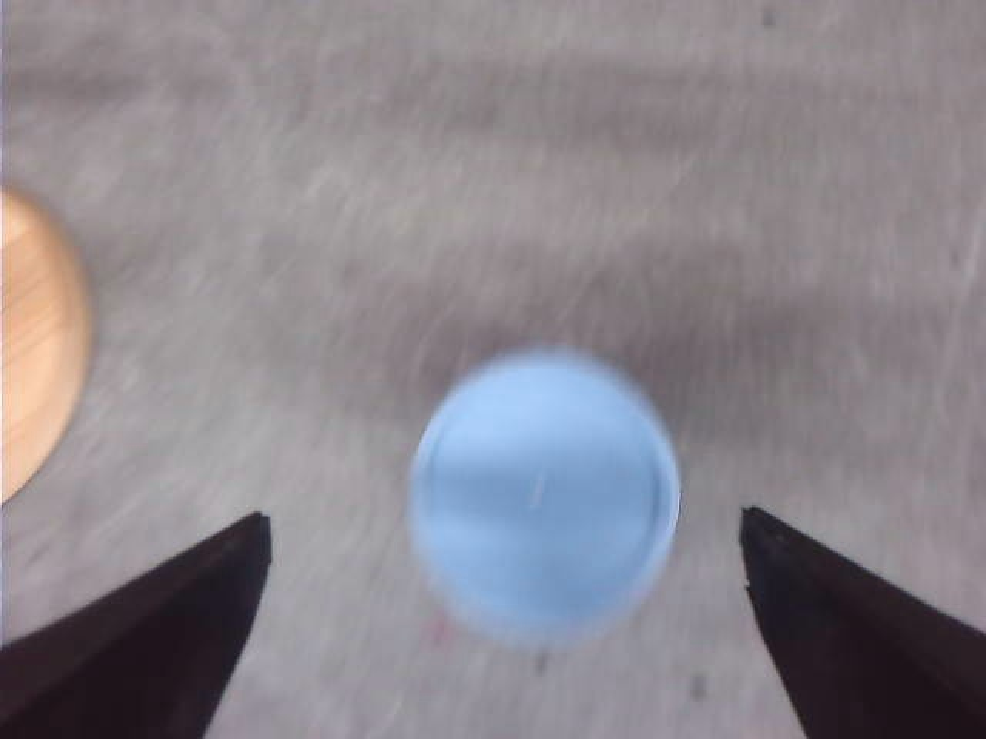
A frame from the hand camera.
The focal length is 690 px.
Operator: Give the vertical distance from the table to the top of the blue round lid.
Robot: Its top is 10.8 cm up.
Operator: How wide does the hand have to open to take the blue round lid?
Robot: About 5.8 cm across.
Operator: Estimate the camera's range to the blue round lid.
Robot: Maybe 14.7 cm.
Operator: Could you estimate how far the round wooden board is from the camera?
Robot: It's about 27.4 cm away.
